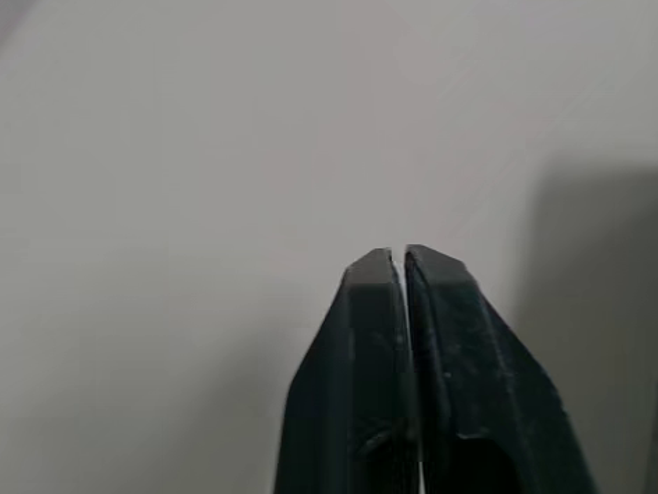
Q1. Could you estimate how far pixel column 421, row 285 is from the camera (cm)? No need to be exact. Tell me briefly.
A1. Roughly 8 centimetres.

Q2. Could you estimate how far pixel column 524, row 161 is from the camera (cm)? No need to be exact. Tell me briefly.
A2. Roughly 17 centimetres.

Q3. Could you estimate how far pixel column 423, row 292 is from the camera (cm)? No need to be exact. Tell me briefly.
A3. Roughly 8 centimetres.

Q4. Could you estimate how far pixel column 483, row 300 is from the camera (cm)? No need to be exact. Tell me briefly.
A4. Roughly 7 centimetres.

Q5. Could you estimate how far pixel column 312, row 388 is from the camera (cm)? No need to be exact. Tell me briefly.
A5. Roughly 7 centimetres.

Q6. Could you estimate how far pixel column 364, row 274 is from the camera (cm)? No need to be exact. Tell me briefly.
A6. Roughly 8 centimetres.

